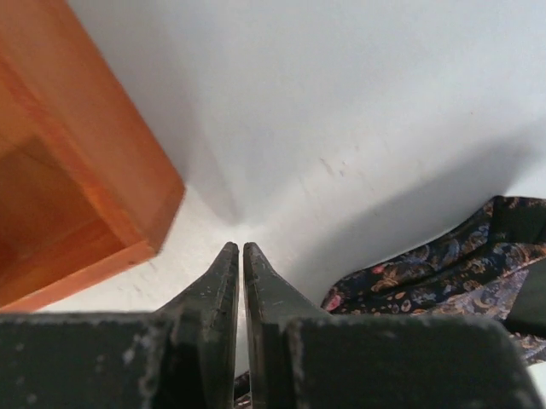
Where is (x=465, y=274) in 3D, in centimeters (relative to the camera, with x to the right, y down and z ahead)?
(8.0, 3.0, 16.1)

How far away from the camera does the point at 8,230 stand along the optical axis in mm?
148

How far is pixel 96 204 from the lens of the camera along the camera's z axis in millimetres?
96

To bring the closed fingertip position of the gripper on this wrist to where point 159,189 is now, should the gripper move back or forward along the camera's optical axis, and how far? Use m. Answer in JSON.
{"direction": "back", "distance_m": 0.028}

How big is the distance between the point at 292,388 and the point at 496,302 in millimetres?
169

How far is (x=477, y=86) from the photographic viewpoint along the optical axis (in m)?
0.131

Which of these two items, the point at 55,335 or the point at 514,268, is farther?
the point at 514,268

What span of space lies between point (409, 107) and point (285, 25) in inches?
2.06

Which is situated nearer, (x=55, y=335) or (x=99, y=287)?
(x=55, y=335)

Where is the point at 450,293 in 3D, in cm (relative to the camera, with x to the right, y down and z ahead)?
(7.6, 3.9, 16.5)

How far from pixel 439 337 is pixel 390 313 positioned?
5.64 inches

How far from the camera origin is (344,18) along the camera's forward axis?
0.120m

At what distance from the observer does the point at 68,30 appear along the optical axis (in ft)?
0.355

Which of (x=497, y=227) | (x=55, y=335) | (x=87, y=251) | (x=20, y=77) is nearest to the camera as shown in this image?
(x=55, y=335)

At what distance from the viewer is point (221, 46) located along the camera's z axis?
12.2cm

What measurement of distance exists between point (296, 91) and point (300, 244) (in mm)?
65

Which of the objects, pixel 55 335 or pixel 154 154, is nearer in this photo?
pixel 55 335

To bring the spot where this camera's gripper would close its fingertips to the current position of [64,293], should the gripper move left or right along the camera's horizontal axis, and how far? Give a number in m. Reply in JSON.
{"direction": "left", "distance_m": 0.052}

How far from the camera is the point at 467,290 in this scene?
0.164 meters

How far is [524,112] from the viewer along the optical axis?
0.445 ft

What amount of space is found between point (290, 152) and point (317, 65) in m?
0.032

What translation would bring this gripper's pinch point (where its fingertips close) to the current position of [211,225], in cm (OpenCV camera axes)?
(-1.3, -0.9, 0.6)

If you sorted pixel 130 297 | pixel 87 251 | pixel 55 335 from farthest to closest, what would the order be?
pixel 130 297, pixel 87 251, pixel 55 335

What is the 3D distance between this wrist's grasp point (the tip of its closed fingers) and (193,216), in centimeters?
2.4

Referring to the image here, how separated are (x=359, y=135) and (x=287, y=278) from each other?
0.071 m

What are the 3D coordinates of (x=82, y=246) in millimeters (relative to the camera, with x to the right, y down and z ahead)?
(-69, 15, 126)

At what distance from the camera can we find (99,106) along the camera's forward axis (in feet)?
0.350
